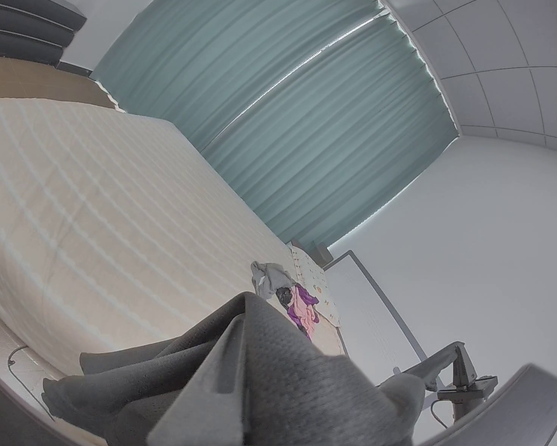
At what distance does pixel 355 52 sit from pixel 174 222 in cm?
217.1

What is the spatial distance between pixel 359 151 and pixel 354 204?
0.571 meters

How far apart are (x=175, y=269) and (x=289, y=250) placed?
132.3 cm

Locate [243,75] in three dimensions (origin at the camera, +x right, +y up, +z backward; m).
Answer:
(-0.291, 1.352, -1.497)

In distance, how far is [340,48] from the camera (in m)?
1.447

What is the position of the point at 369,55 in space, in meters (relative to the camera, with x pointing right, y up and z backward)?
(0.944, 1.638, -1.479)

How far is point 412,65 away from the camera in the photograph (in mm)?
1516

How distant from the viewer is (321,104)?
1663 millimetres

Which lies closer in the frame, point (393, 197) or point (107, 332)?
point (107, 332)

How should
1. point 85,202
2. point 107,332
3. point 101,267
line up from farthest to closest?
point 85,202 > point 101,267 > point 107,332

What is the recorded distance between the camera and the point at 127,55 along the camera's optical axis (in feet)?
4.009

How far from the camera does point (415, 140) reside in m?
1.856

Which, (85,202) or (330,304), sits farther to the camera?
(330,304)

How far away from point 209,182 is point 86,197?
878 mm

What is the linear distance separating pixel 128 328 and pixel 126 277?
0.386 ft

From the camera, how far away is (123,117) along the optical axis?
72.6cm

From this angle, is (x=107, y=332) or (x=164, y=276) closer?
(x=107, y=332)

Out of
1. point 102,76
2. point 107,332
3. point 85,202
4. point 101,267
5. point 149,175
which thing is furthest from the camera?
point 102,76

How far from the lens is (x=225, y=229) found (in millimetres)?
956

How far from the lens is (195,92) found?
1.512 m

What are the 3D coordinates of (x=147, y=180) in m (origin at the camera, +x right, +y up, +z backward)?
(-0.493, 0.160, -0.634)

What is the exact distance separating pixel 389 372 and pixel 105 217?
1487 mm

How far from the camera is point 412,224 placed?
1623 mm
